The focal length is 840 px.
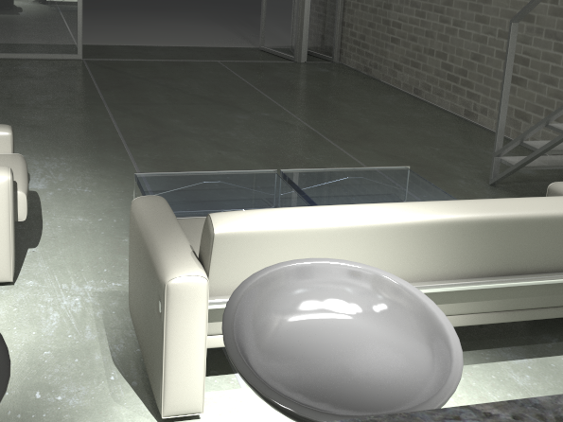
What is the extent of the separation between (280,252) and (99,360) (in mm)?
911

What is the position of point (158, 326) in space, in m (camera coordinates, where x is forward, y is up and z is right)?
(2.75, -0.37, -0.40)

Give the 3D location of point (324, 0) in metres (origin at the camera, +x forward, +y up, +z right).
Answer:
(10.78, 2.74, 0.56)

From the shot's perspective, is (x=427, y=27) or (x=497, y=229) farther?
(x=427, y=27)

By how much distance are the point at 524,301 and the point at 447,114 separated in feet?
16.1

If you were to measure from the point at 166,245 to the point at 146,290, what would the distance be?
0.20 metres

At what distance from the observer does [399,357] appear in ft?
5.44

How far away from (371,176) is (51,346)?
7.33 feet

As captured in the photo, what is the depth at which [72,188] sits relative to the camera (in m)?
5.12

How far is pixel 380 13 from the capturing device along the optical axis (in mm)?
9467

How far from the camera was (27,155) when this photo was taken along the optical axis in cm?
575

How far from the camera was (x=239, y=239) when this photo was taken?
2.67 metres

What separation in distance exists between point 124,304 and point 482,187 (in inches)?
115

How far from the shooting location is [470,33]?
7629 millimetres

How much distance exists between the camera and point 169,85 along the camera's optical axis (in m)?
8.52

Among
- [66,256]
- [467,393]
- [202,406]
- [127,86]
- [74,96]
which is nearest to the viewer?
[202,406]

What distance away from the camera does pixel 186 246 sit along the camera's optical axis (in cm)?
286

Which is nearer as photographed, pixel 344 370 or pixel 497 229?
pixel 344 370

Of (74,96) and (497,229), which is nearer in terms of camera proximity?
(497,229)

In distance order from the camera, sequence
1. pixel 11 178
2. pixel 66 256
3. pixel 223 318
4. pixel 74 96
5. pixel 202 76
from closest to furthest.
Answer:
pixel 223 318
pixel 11 178
pixel 66 256
pixel 74 96
pixel 202 76

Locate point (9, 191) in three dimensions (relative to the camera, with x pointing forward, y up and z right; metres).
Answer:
(3.58, 0.08, -1.16)

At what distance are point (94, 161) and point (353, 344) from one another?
432cm

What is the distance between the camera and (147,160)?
5821 mm
